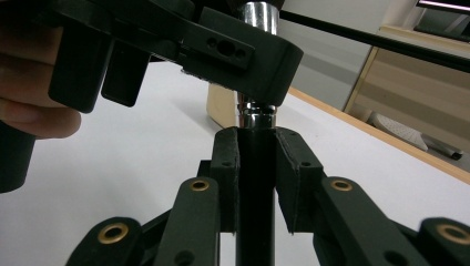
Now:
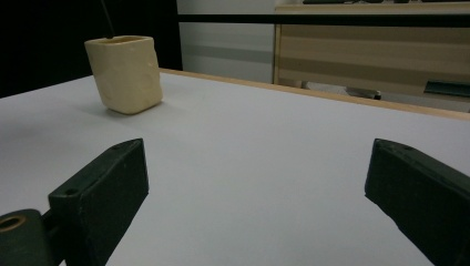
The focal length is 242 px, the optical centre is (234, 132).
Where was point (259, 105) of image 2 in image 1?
[391, 173]
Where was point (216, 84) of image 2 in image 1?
[326, 117]
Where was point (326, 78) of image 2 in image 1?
[410, 120]
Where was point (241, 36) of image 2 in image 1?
[328, 46]
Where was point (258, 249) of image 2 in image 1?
out of view
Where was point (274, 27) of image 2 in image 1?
[370, 48]
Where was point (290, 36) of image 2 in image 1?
[386, 62]
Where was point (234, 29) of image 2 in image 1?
[323, 37]
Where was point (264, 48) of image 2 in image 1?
[351, 67]
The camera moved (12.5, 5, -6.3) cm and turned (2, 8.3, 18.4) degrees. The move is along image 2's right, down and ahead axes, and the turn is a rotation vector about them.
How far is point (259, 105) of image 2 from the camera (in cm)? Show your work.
In image 1: (391, 173)
Lens distortion: small
With the camera's turn undone = (391, 173) rotated by (-2, -8.3, -18.4) degrees = (352, 135)
Parallax in x = 352 - 259 = 93 px
Pixels from centre = 352 - 234 = 118 px
Depth = (focal length * move right - pixels from centre * move ahead) / parallax = (242 * 12.5 - 118 * (-6.3)) / 93 = (3025 - (-743.4)) / 93 = 3768.4 / 93 = 40.5 cm
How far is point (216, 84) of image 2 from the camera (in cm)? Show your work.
In image 1: (326, 117)
Lens distortion: small
With the camera's turn undone = (326, 117) rotated by (-2, -8.3, -18.4) degrees = (280, 104)
Parallax in x = 280 - 216 = 64 px
Pixels from centre = 280 - 234 = 46 px
Depth = (focal length * move right - pixels from centre * move ahead) / parallax = (242 * 12.5 - 46 * (-6.3)) / 64 = (3025 - (-289.8)) / 64 = 3314.8 / 64 = 51.8 cm
